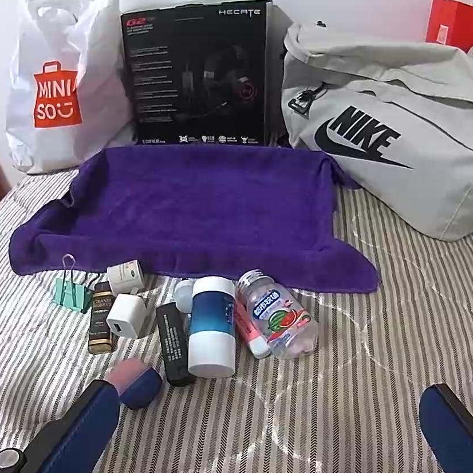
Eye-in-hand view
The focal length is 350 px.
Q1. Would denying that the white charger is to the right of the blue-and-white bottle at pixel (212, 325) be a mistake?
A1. no

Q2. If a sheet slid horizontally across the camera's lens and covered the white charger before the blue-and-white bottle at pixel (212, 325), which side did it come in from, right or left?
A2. left

